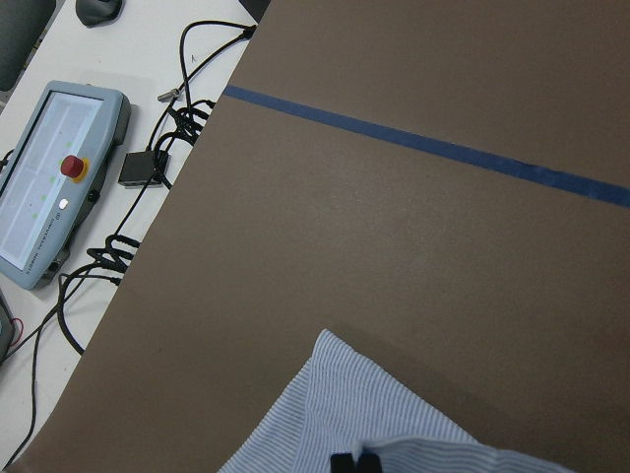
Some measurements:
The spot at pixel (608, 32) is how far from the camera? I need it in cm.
~26.2 centimetres.

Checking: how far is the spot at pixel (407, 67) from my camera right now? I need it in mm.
~322 millimetres.

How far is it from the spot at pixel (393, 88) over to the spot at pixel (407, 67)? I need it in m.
~0.018 metres.

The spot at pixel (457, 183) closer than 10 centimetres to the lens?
Nope.

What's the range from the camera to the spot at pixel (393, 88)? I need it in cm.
~32.2 centimetres.

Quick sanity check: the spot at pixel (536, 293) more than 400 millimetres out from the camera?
Nope.

